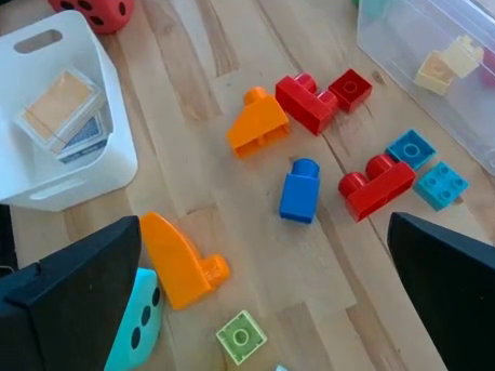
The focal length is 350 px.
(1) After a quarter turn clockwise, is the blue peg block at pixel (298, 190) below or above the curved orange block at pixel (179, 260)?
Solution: below
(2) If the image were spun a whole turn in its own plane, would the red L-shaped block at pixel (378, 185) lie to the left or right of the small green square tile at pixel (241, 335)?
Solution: right
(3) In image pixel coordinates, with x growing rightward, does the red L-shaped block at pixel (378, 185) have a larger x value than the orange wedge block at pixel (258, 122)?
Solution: yes
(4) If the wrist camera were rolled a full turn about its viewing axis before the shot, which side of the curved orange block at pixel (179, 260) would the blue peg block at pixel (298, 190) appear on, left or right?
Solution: right
